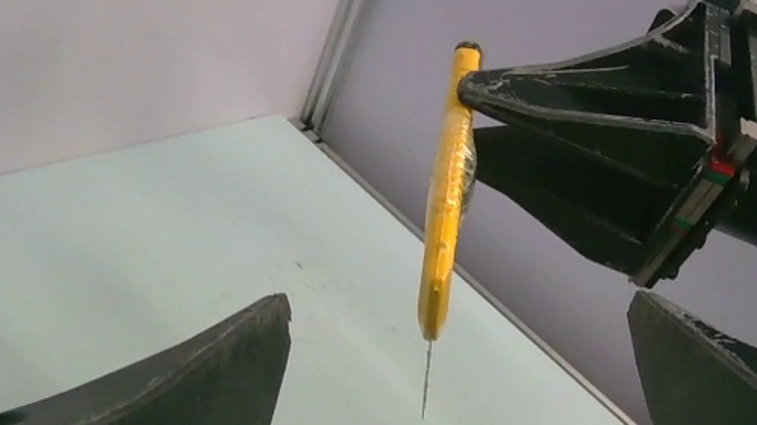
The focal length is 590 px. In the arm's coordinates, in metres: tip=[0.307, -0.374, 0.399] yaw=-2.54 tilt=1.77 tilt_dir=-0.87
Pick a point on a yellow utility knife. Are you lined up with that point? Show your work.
Yellow utility knife: at (447, 209)
Where the gripper would land if lowered straight down: (456, 294)
Error right in the image ~ -0.007 m
Error up in the image ~ 0.023 m
Image right, in the arm's axes = (cos(yaw), sin(yaw)) = (cos(-2.54), sin(-2.54)) = (-0.824, -0.566)
Image up, in the arm's axes = (-sin(yaw), cos(yaw)) = (0.566, -0.824)
Move = error right * image right + error up * image up = -0.007 * (-0.824, -0.566) + 0.023 * (0.566, -0.824) = (0.019, -0.015) m
New position = tip + move = (0.307, -0.374) + (0.019, -0.015) = (0.326, -0.389) m
Distance to move = sqrt(0.019**2 + (-0.015)**2) = 0.024 m
Lined up (within 0.02 m)? 0.024 >= 0.02, so no
